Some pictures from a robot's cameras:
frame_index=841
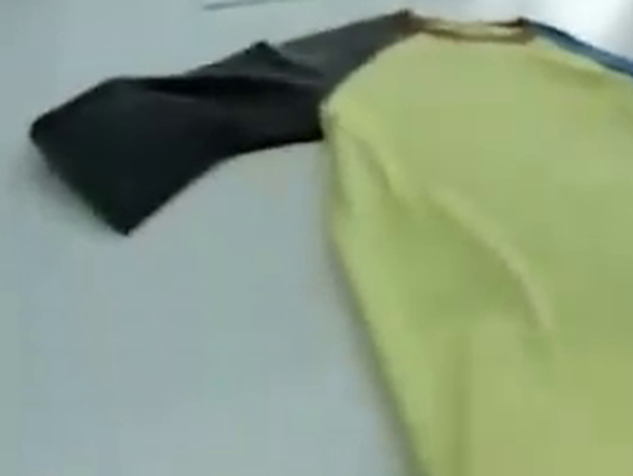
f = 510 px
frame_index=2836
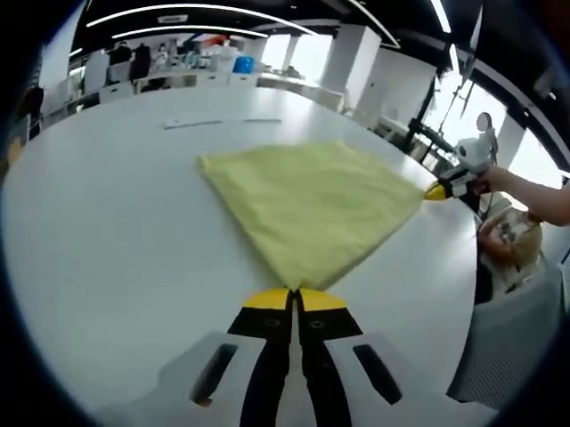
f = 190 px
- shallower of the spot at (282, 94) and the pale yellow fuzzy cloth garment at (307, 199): the pale yellow fuzzy cloth garment at (307, 199)
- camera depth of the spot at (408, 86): 310.5cm
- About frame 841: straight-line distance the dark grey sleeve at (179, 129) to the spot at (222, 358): 14.8cm
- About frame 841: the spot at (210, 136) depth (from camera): 27.1cm
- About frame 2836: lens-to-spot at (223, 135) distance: 31.0cm
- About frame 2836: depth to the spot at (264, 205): 19.0cm
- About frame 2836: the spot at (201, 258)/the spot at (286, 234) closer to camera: the spot at (201, 258)
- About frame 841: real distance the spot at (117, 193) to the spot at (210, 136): 5.8cm
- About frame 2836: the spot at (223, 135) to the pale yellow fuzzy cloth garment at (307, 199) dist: 21.2cm
